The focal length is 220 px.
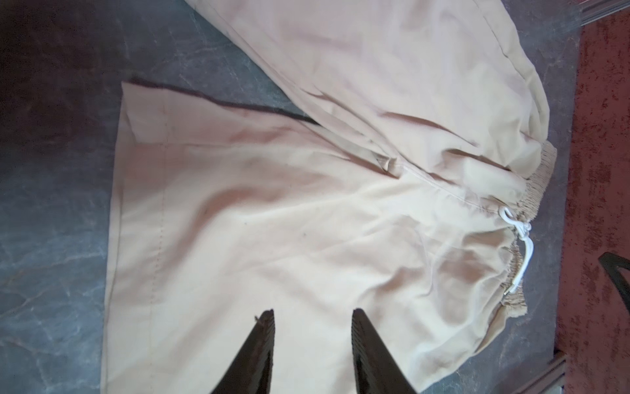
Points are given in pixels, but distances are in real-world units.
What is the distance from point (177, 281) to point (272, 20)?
0.21 m

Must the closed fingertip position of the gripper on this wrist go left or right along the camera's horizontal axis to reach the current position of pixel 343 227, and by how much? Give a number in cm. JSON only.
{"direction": "right", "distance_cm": 3.1}

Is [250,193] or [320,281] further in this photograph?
[320,281]

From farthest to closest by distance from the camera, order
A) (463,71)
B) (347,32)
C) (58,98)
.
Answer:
(463,71) > (347,32) > (58,98)

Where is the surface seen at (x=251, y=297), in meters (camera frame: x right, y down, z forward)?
(-0.051, 0.080, 0.187)

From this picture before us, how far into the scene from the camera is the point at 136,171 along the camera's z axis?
150mm

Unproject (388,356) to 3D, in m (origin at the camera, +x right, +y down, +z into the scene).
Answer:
(0.024, 0.046, 0.068)

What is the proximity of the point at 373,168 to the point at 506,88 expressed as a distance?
0.776ft

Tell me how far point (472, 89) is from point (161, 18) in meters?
0.35

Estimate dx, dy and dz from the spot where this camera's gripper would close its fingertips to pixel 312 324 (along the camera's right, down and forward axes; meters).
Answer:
(0.001, 0.066, 0.120)

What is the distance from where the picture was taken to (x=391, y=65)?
24.1cm

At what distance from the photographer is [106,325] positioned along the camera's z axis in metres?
0.15

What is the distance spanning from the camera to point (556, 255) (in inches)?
18.64

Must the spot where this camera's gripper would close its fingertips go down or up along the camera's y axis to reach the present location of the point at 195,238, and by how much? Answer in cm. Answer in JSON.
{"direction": "up", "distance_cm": 2.0}

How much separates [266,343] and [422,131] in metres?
0.27

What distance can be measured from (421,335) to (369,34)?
30.4 cm

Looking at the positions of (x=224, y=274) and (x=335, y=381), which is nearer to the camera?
(x=224, y=274)

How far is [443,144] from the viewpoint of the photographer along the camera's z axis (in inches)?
11.20

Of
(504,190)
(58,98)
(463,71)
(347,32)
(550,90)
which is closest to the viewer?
(58,98)

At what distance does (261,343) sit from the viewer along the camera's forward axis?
0.07m

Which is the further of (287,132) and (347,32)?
(347,32)

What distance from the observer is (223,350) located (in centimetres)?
17.9

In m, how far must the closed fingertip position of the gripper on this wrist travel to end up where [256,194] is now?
0.11

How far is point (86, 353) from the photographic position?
0.14 metres

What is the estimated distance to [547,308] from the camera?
1.525ft

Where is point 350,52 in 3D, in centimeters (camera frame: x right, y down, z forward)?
(3.7, -13.1, 21.7)

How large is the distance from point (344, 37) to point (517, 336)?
0.56 meters
